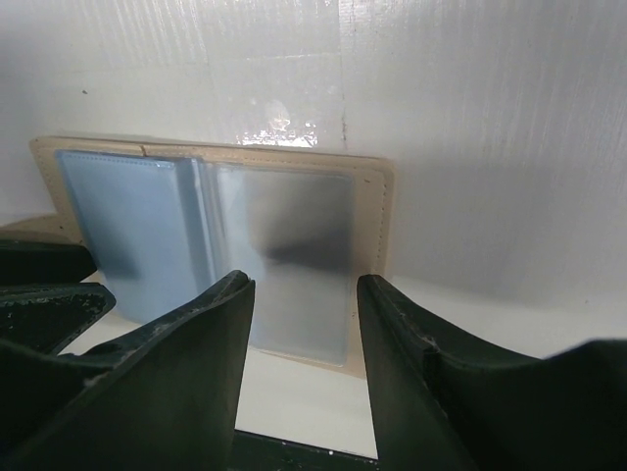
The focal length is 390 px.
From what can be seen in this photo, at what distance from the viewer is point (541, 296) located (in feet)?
0.483

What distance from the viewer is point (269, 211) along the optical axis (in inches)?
6.23

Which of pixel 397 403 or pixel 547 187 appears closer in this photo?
pixel 397 403

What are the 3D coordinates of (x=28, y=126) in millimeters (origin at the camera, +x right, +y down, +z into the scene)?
(-127, -48, 172)

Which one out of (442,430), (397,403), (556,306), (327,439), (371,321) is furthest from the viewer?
(327,439)

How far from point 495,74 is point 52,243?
0.682 feet

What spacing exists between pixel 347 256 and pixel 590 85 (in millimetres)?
98

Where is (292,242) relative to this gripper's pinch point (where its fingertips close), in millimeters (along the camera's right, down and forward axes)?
(-5, -14, 14)

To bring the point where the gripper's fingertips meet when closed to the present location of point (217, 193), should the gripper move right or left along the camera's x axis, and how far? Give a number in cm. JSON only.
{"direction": "left", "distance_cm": 3.6}

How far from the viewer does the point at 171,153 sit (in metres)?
0.159

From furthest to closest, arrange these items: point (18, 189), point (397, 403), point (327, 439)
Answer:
point (327, 439) > point (18, 189) > point (397, 403)

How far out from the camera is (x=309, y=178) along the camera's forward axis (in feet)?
0.484

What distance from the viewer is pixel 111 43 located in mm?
143

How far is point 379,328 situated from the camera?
4.18 inches

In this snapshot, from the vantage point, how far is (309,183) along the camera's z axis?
14.8 cm

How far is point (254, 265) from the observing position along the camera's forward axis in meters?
0.173

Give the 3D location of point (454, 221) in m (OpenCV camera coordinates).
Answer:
(0.053, -0.004, 0.142)

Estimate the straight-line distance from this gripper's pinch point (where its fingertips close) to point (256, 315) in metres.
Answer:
0.050

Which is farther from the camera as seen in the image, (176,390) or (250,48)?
(250,48)

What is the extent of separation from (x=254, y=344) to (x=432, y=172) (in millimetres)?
125

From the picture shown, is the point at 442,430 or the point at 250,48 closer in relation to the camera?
the point at 442,430

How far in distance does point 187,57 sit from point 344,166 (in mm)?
69

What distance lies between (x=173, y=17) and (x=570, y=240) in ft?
0.524

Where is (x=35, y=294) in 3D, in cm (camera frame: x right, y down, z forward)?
(-10.9, 2.5, 15.1)

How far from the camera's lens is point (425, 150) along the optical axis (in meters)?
0.133

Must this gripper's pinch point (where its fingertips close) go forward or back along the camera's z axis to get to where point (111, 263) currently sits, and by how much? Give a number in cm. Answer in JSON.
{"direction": "forward", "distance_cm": 4.5}

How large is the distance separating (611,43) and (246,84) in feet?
0.366
